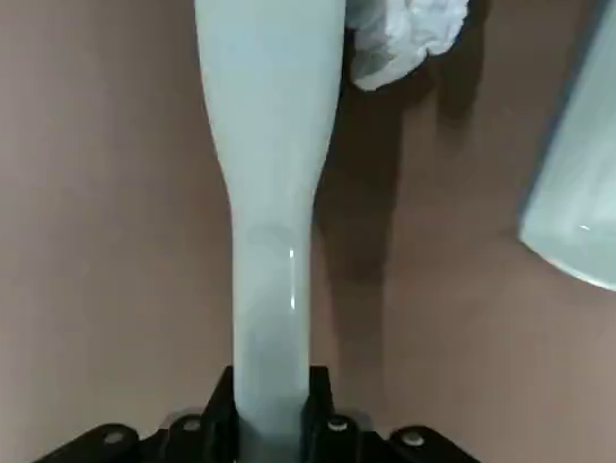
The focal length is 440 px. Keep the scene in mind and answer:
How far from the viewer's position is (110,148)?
178 millimetres

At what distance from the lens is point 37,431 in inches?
10.00

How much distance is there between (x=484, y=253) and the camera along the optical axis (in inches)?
7.50

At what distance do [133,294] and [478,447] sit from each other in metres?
0.206

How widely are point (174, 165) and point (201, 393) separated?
12.7cm

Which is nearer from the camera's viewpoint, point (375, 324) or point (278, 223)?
point (278, 223)

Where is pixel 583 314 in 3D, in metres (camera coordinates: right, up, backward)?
(0.128, -0.039, -0.202)

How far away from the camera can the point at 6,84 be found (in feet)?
0.553

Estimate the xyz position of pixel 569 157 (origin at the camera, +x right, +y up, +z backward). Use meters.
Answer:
(0.102, 0.029, -0.173)

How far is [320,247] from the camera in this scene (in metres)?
0.195

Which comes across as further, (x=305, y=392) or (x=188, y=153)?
(x=188, y=153)

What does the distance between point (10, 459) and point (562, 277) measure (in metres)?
0.334

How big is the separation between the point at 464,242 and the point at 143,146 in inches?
5.49

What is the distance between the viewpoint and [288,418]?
0.136 meters

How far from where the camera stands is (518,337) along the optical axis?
208mm

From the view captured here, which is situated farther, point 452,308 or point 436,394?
point 436,394

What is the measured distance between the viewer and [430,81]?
0.542ft

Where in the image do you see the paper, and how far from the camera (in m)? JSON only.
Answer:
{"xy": [411, 22], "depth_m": 0.157}
